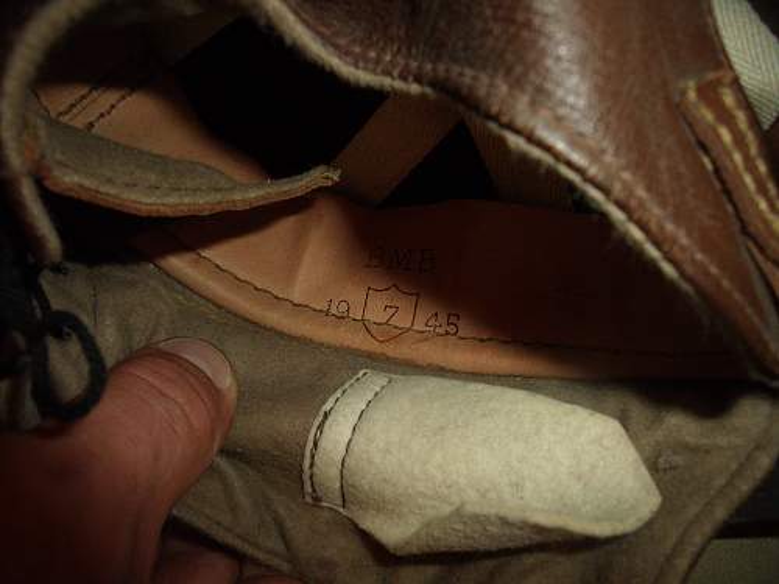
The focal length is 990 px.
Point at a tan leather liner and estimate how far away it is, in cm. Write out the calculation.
Position in the image: (446, 287)
Edge pixels: (137, 245), (717, 338)
Apparent span = √((717 - 137)² + (338 - 245)²) = 587 px
Physical span ≈ 13.3 cm
Distance = focal length × physical span / apparent span = 990 × 13.3 / 587 = 22.4 cm
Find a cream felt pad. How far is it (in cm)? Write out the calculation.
Position in the image: (471, 464)
Edge pixels: (306, 449), (655, 486)
Apparent span = √((655 - 306)² + (486 - 449)²) = 351 px
Physical span ≈ 6.9 cm
Distance = focal length × physical span / apparent span = 990 × 6.9 / 351 = 19.5 cm
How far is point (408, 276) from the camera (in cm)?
23.1
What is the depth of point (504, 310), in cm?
22.0
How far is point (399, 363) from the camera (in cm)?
22.4
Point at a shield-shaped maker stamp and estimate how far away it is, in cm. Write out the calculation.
Position in the image: (388, 312)
Edge pixels: (366, 330), (418, 293)
Apparent span = √((418 - 366)² + (330 - 293)²) = 64 px
Physical span ≈ 1.5 cm
Distance = focal length × physical span / apparent span = 990 × 1.5 / 64 = 23.2 cm
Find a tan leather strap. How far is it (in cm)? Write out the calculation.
Position in the image: (393, 145)
Edge pixels: (341, 190), (441, 100)
Apparent span = √((441 - 341)² + (190 - 100)²) = 135 px
Physical span ≈ 3.1 cm
Distance = focal length × physical span / apparent span = 990 × 3.1 / 135 = 22.7 cm
